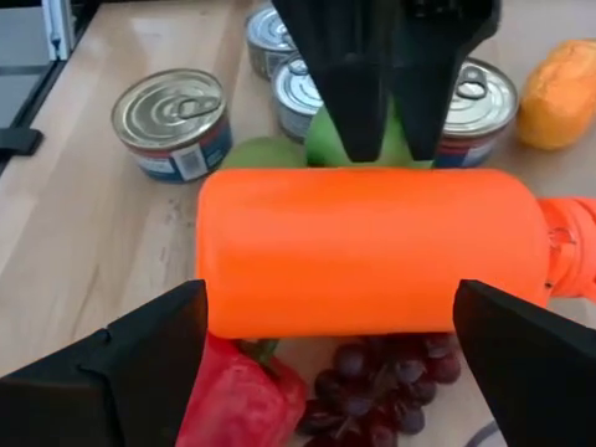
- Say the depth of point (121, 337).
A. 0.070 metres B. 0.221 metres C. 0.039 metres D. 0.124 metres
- A. 0.070 metres
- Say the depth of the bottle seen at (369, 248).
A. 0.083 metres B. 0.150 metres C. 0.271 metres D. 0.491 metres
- B. 0.150 metres
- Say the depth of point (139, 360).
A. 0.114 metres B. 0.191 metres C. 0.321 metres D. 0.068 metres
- D. 0.068 metres
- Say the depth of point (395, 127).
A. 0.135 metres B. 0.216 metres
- B. 0.216 metres
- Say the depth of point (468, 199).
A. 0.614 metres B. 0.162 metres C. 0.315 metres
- B. 0.162 metres
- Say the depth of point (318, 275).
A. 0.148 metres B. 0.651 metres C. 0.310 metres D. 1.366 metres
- A. 0.148 metres
